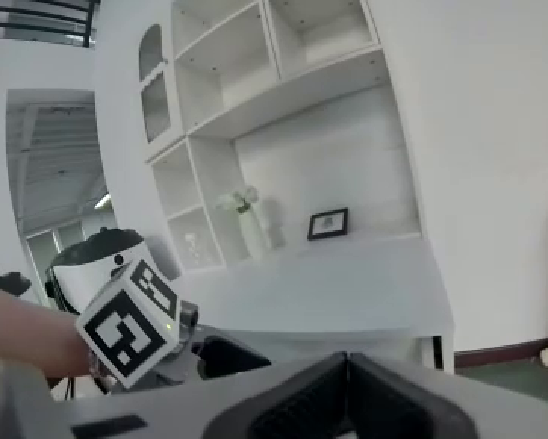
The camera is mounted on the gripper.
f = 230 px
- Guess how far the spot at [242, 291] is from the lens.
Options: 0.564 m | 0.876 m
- 0.564 m
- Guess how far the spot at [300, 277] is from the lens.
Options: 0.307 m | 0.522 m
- 0.522 m
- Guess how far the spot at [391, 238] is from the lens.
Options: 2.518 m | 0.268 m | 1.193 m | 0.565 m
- 0.565 m
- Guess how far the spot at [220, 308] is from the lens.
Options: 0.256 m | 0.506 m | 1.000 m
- 0.506 m
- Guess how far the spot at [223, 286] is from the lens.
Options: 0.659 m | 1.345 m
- 0.659 m
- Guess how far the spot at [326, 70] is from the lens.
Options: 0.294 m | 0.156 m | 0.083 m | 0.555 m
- 0.555 m
